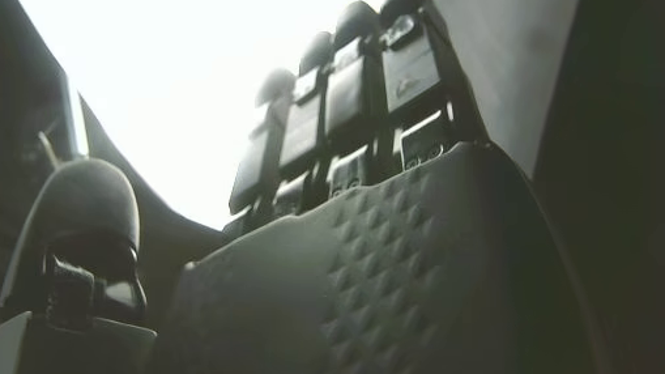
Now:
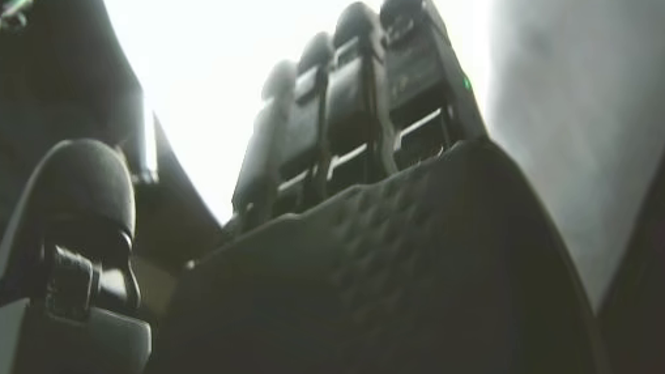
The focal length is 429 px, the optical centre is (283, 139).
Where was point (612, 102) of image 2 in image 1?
[509, 35]
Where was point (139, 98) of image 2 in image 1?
[63, 84]
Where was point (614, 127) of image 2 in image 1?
[514, 59]
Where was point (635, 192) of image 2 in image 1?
[540, 120]
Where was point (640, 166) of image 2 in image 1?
[541, 94]
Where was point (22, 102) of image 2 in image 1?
out of view
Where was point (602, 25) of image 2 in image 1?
out of view
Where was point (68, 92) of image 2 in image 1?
out of view
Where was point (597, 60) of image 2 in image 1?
out of view
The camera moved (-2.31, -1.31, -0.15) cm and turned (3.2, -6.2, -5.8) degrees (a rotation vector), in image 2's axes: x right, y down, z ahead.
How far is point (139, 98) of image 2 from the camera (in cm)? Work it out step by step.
Match in image 1: (63, 84)
Lens distortion: small
Without the rotation = (63, 84) rotated by (-3.2, 6.2, 5.8) degrees = (125, 92)
Parallax in x = 125 − 139 = -14 px
Pixels from centre = 125 − 283 = -158 px
Depth = (focal length × move right − pixels from centre × move ahead) ÷ parallax = (429 × (-2.31) − (-158) × (-0.15)) ÷ (-14) = (-990.99 − 23.7) ÷ (-14) = -1014.69 ÷ (-14) = 72.5 cm
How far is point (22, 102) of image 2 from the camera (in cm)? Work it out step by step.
Match in image 1: out of view, so can't triangulate
Depth ≈ 75.5 cm
